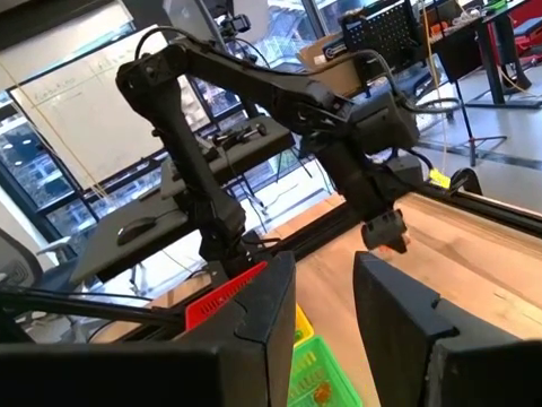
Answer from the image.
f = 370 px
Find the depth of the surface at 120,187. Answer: 122.9 in
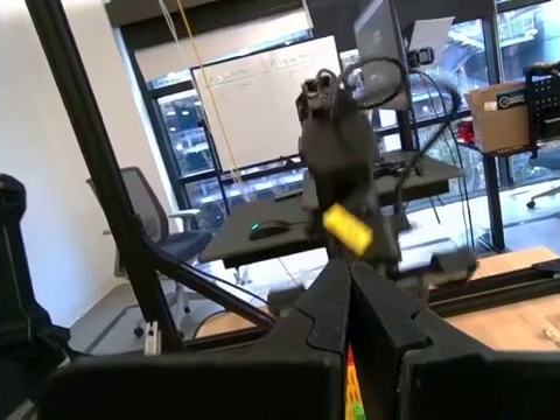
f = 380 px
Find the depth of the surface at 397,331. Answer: 2.5 in
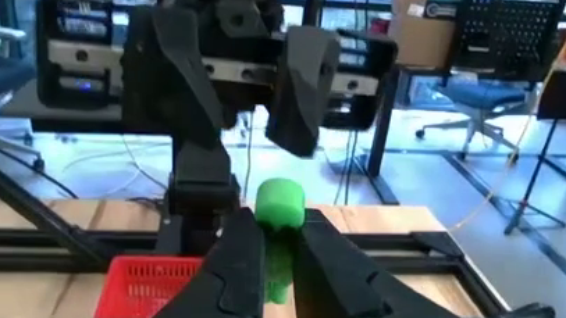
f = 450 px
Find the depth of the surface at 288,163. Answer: 113.7 in
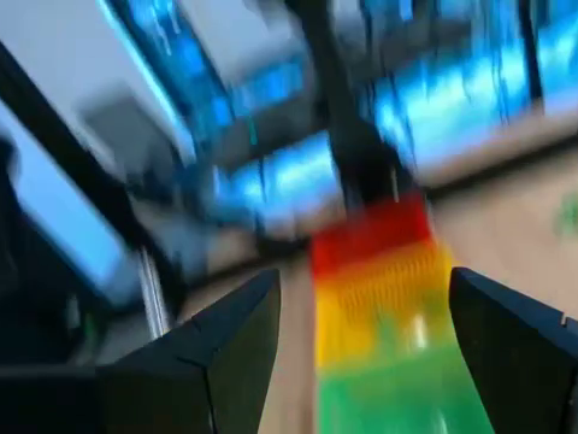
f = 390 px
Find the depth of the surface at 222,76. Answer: 119.5 in
